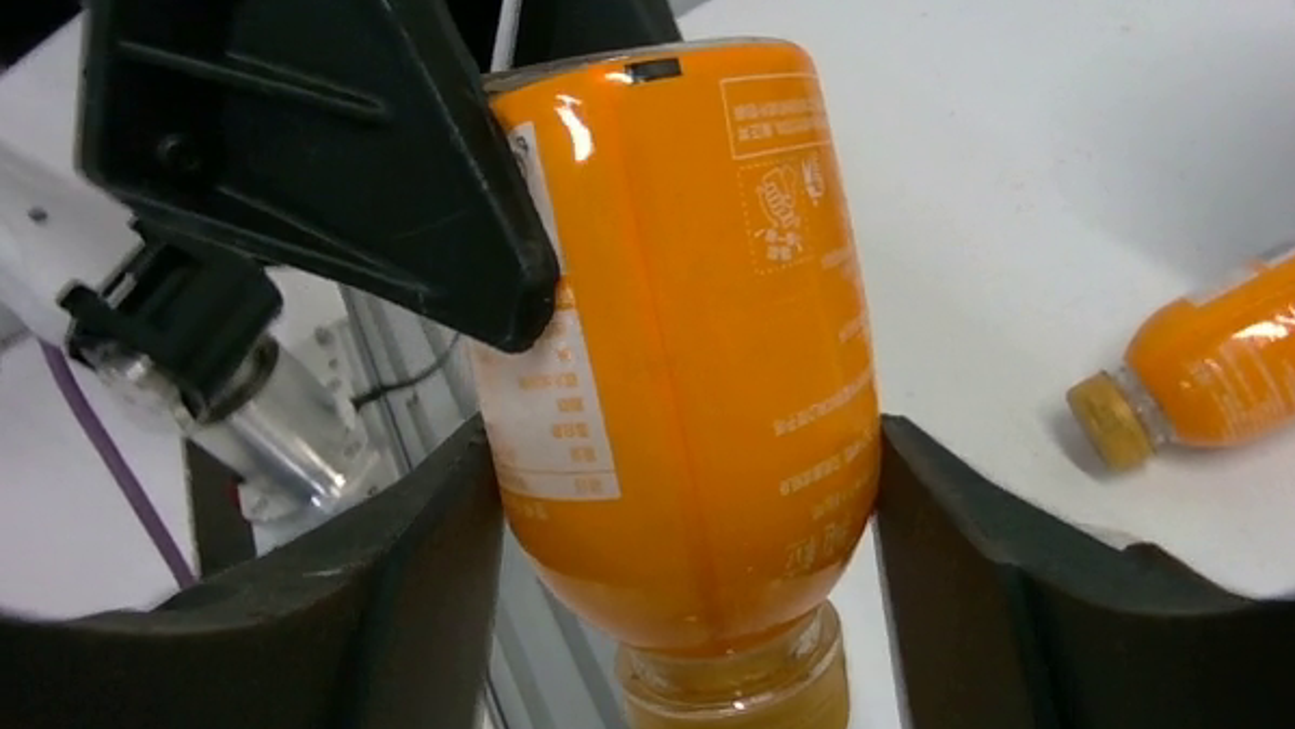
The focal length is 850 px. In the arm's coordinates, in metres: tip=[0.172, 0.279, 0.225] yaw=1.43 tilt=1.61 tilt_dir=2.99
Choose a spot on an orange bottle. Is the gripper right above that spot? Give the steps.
Orange bottle: pixel (692, 364)
Spot straight below the gripper: (690, 437)
Offset right in the picture ≈ 0.011 m
Offset up in the picture ≈ -0.014 m (measured in the arm's xy plane; from this camera angle, the point appears above the landing spot)
Picture right, in the arm's axes = (cos(yaw), sin(yaw)) = (cos(1.43), sin(1.43)) = (0.140, 0.990)
Picture up, in the arm's axes = (-sin(yaw), cos(yaw)) = (-0.990, 0.140)
Move = offset right × picture right + offset up × picture up = 0.011 × (0.140, 0.990) + (-0.014) × (-0.990, 0.140) = (0.015, 0.009) m
Goal = tip + move = (0.172, 0.279) + (0.015, 0.009) = (0.187, 0.288) m
Distance to move = √(0.015² + 0.009²) = 0.017 m
Lined up (within 0.02 m)? 0.017 < 0.02, so yes
